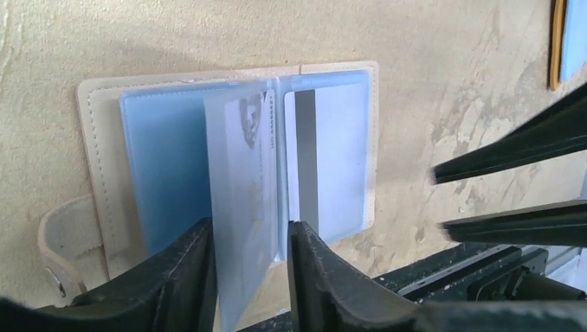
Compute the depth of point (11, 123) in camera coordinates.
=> 0.115 m from the camera.
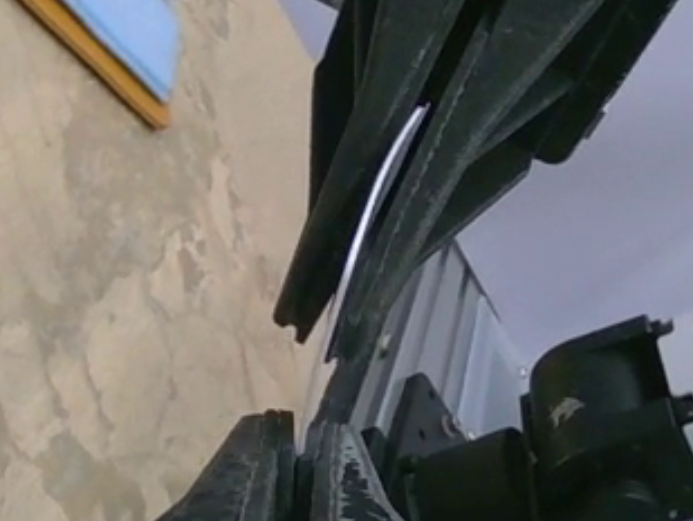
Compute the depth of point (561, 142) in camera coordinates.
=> 0.217 m from the camera.
